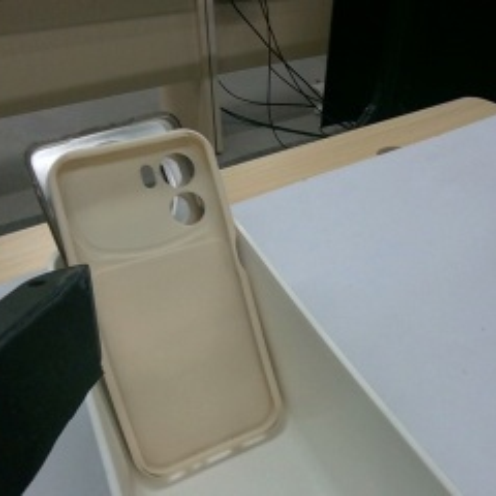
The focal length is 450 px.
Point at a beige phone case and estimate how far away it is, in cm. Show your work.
Position in the image: (137, 191)
Endpoints: (122, 144), (212, 462)
Size in the image = √((212 - 122)² + (462 - 144)²) = 330 px
Real size ≈ 17.2 cm
Distance from the camera = focal length × real size / size in the image = 450 × 17.2 / 330 = 23.5 cm
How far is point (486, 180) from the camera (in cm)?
46.6
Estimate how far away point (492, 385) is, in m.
0.28
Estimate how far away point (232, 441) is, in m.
0.24
